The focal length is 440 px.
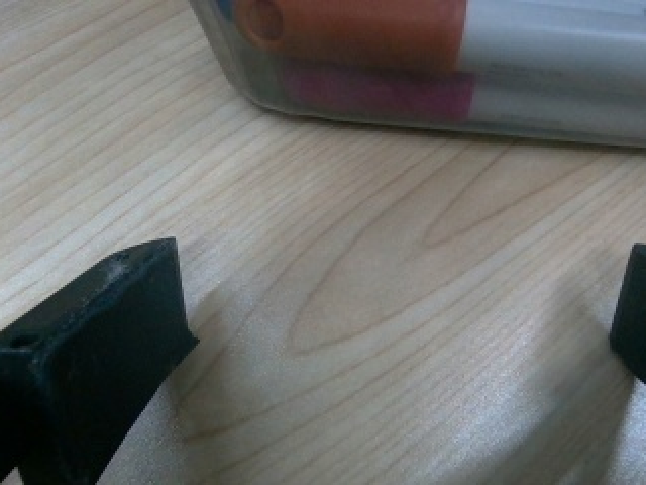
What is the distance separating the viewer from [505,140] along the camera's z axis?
11.7 cm

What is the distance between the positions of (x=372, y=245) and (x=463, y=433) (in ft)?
0.152

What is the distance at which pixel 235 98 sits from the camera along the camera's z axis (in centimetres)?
12.8

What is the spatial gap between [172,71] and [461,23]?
8.7 centimetres

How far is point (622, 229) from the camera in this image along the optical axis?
0.343 feet

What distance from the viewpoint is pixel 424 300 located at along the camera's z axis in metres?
0.101

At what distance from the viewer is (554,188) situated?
11.1cm

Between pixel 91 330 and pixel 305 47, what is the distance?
0.069 m

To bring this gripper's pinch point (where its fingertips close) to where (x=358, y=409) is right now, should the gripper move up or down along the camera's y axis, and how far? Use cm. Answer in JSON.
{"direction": "down", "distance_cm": 2.8}

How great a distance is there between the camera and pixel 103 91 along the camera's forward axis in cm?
13.2

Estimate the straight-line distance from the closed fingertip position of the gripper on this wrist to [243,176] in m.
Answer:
0.047

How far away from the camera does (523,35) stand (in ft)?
0.283

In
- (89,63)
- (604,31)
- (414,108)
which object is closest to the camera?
(604,31)

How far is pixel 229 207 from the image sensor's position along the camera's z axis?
11.4 centimetres

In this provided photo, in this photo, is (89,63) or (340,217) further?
(89,63)

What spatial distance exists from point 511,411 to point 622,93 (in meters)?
0.076

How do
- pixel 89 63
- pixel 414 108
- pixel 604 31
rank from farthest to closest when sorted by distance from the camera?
pixel 89 63 > pixel 414 108 > pixel 604 31

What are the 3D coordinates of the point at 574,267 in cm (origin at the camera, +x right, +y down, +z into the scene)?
(6.1, 0.6, 10.2)

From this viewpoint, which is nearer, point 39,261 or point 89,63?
point 39,261

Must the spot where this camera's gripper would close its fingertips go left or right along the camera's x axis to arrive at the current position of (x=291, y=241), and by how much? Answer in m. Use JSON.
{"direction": "left", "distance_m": 0.026}

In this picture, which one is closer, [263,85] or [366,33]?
[366,33]

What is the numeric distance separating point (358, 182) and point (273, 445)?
0.213 feet

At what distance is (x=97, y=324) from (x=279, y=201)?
5.8cm

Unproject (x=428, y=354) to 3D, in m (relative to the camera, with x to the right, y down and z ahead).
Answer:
(0.024, 0.025, 0.096)

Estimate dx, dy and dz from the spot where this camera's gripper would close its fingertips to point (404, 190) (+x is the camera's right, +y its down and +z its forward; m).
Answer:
(0.003, -0.021, 0.000)

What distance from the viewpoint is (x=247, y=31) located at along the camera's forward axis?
0.313ft

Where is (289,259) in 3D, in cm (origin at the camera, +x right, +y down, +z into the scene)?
(-0.8, 0.4, 10.7)
